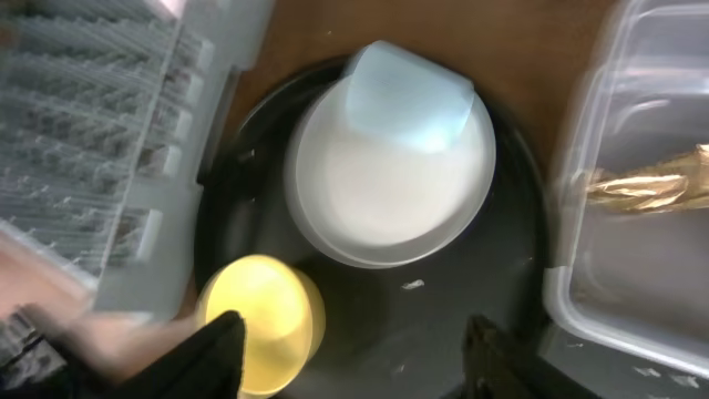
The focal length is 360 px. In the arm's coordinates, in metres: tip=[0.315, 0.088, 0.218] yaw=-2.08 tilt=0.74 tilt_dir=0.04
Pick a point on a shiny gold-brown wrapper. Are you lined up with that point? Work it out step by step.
Shiny gold-brown wrapper: at (654, 182)
Going straight down, the gripper lands at: (470, 287)
Gap right in the image ≈ 0.124 m
Gap up in the image ≈ 0.071 m
Image right, in the arm's axes = (cos(yaw), sin(yaw)) = (cos(-2.08), sin(-2.08)) = (-0.487, -0.873)
Image up, in the arm's axes = (-sin(yaw), cos(yaw)) = (0.873, -0.487)
Move = gap right × image right + gap up × image up = 0.124 × (-0.487, -0.873) + 0.071 × (0.873, -0.487) = (0.002, -0.143) m
Goal = tip + move = (0.315, 0.088) + (0.002, -0.143) = (0.317, -0.055) m
Length of the move = √(0.002² + (-0.143)²) = 0.143 m
Lined up (within 0.02 m)? 0.143 ≥ 0.02, so no
